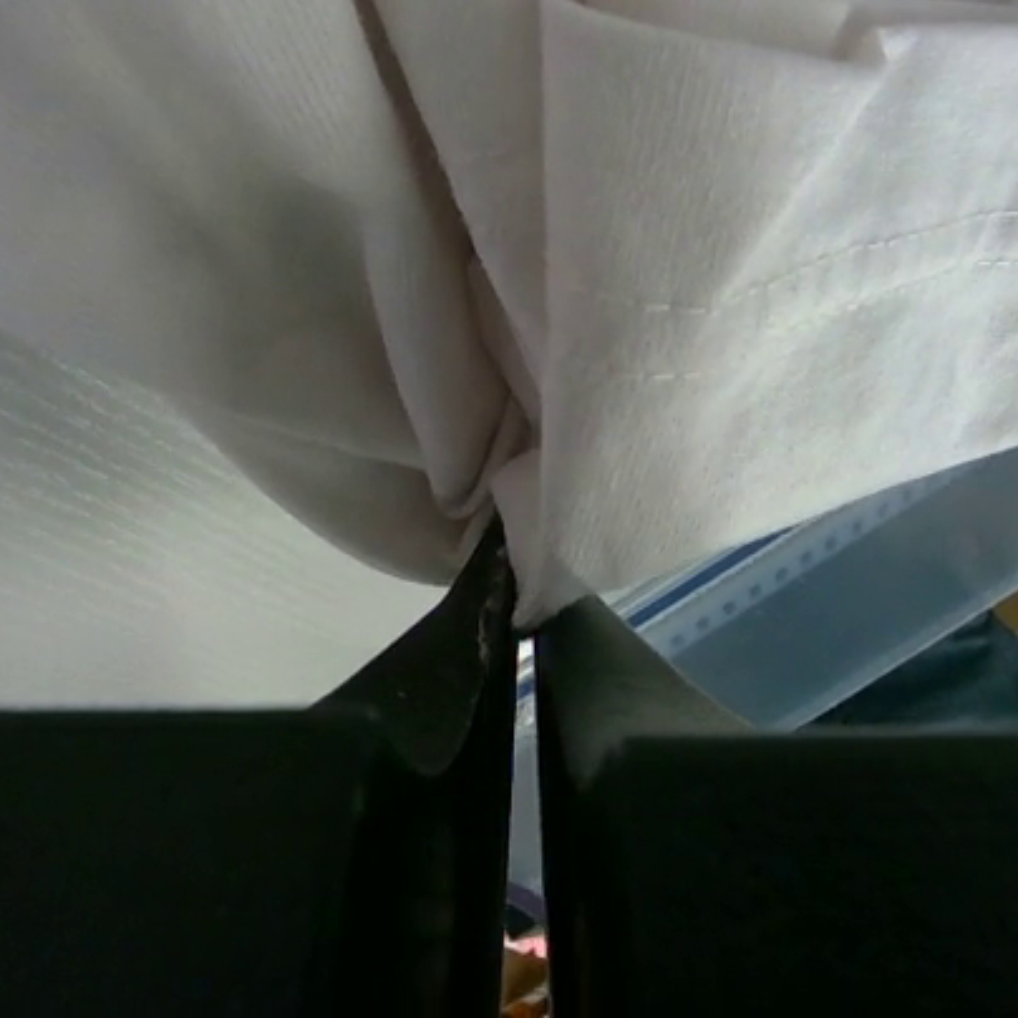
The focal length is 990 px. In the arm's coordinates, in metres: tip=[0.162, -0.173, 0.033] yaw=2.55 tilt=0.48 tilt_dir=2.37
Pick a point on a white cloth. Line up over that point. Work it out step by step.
White cloth: at (114, 109)
Going straight down, the gripper lands at: (435, 396)
Offset right in the image: about -0.030 m
Offset up in the image: about 0.069 m
Image right, in the arm's axes = (cos(yaw), sin(yaw)) = (cos(2.55), sin(2.55)) = (-0.830, 0.558)
Image up, in the arm's axes = (-sin(yaw), cos(yaw)) = (-0.558, -0.830)
Move = offset right * image right + offset up * image up = -0.030 * (-0.830, 0.558) + 0.069 * (-0.558, -0.830) = (-0.014, -0.074) m
New position = tip + move = (0.162, -0.173) + (-0.014, -0.074) = (0.148, -0.247) m
Distance to move = sqrt((-0.014)^2 + (-0.074)^2) = 0.075 m
Lined up before moving (within 0.02 m)? 0.075 >= 0.02, so no
